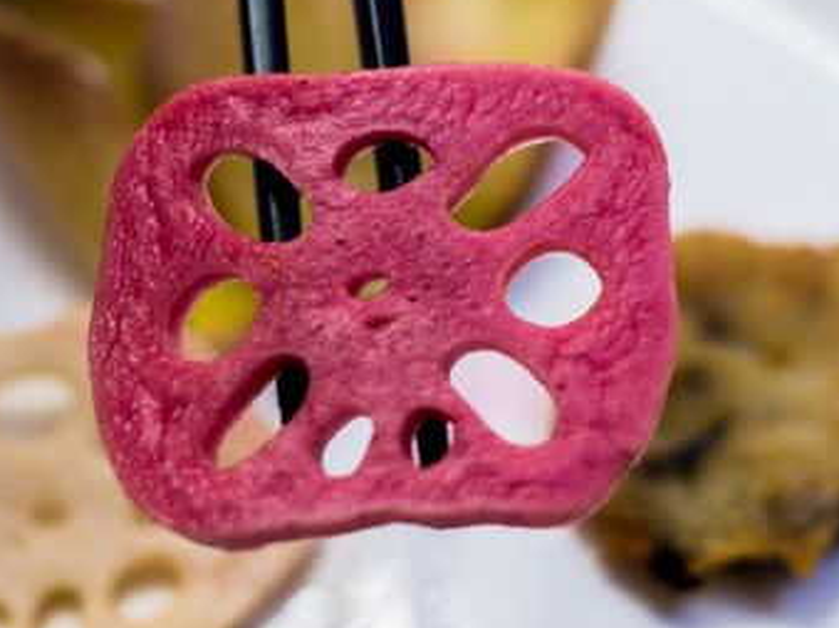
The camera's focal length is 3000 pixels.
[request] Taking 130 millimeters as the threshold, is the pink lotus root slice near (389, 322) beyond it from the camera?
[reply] Yes.
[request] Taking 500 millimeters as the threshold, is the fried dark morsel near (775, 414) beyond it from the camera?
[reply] No.
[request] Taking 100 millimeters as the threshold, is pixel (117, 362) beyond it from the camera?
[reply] Yes.
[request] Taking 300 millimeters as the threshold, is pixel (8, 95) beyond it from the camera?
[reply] Yes.
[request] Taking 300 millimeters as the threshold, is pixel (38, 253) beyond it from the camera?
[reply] Yes.
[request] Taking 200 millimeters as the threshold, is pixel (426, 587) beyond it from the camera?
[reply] Yes.
